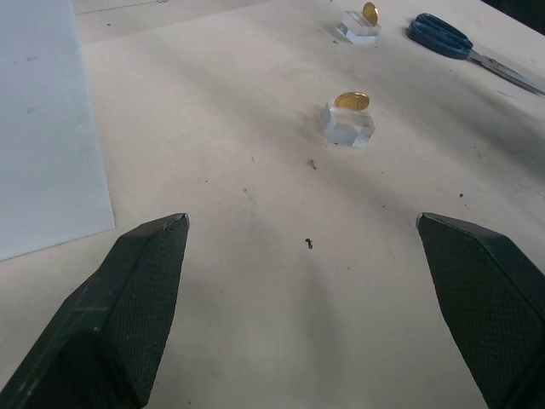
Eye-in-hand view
Please tell me the depth of point [486, 218] as seen from the camera. Round it.
8 inches
Please tell me the depth of point [8, 219] as seen from the camera. Round it.
5 inches
Please tell me the depth of point [83, 236] as seen from the camera. Round it.
5 inches
Please tell me the depth of point [523, 76] as seen from the camera. Round it.
14 inches
Please tell me the depth of point [249, 364] as seen from the camera. Round it.
5 inches
